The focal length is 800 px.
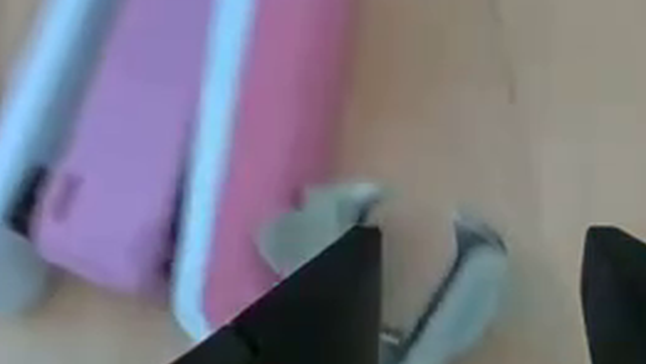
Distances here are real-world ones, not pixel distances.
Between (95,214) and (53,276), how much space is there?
35 millimetres

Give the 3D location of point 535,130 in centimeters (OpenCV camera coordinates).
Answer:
(5.1, -1.2, 18.6)

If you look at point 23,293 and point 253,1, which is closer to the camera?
point 253,1

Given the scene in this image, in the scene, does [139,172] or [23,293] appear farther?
[23,293]

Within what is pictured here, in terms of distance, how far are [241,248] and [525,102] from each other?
0.075 meters

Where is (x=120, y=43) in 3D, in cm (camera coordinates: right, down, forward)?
(-4.7, -3.3, 19.1)

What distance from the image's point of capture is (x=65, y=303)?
0.677ft

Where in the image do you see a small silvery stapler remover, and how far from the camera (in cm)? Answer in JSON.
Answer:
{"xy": [426, 305], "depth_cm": 17.6}

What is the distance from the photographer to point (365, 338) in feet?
0.283

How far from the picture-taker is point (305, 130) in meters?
0.185

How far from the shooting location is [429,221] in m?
0.187

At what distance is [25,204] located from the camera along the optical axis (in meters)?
0.185

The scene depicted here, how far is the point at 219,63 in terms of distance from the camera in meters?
0.177

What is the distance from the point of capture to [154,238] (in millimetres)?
175

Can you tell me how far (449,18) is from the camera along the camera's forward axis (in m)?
0.201

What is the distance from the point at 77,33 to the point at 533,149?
0.111 meters

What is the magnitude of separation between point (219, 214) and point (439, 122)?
0.059 metres
